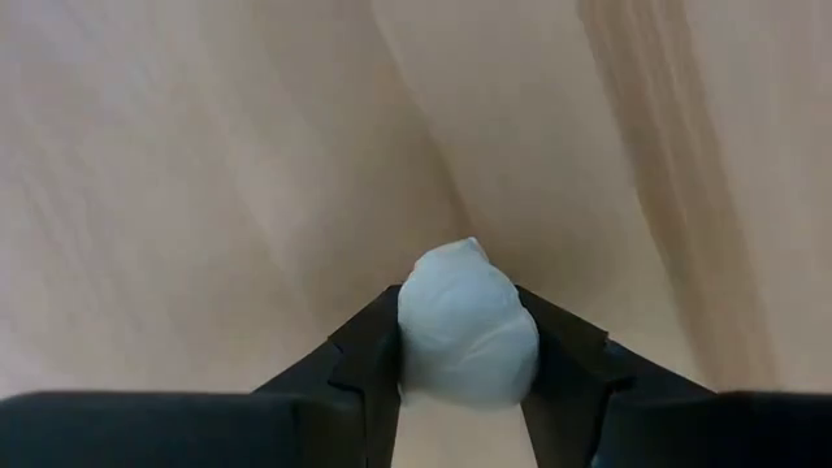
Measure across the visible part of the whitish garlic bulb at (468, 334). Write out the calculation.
Real span ≈ 3.4 cm
Edges: (468, 238), (468, 406)
Span in the image = 406 − 238 = 168 px
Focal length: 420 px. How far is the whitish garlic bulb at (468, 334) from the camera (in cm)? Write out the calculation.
Distance = focal length × real span / span in the image = 420 × 3.4 / 168 = 8.5 cm
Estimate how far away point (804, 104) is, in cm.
10.8
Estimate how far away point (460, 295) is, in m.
0.080
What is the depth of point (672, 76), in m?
0.104
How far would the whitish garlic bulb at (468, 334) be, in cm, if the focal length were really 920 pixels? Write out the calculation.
Distance = focal length × real span / span in the image = 920 × 3.4 / 168 = 18.6 cm
